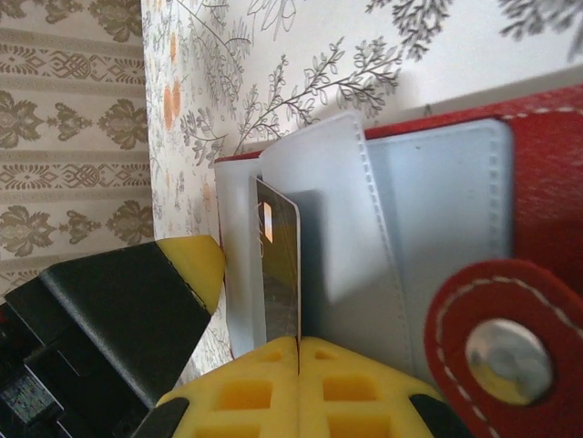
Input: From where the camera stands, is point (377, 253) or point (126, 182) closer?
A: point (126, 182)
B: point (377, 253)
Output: B
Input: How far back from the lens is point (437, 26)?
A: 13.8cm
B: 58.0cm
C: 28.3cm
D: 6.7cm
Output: D
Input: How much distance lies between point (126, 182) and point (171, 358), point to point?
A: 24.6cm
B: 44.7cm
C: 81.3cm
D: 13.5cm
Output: B
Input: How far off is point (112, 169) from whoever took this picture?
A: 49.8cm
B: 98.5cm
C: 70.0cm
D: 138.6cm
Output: A
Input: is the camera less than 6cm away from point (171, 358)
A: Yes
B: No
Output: B
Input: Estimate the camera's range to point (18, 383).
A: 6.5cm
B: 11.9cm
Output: B
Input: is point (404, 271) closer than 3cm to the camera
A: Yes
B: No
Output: B
